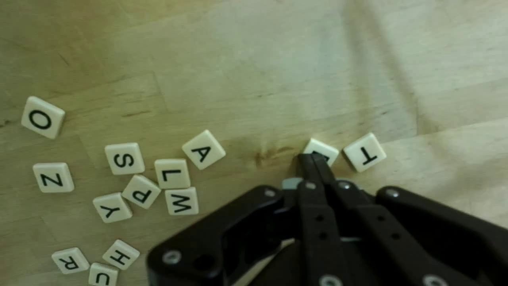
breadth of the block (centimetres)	2.0
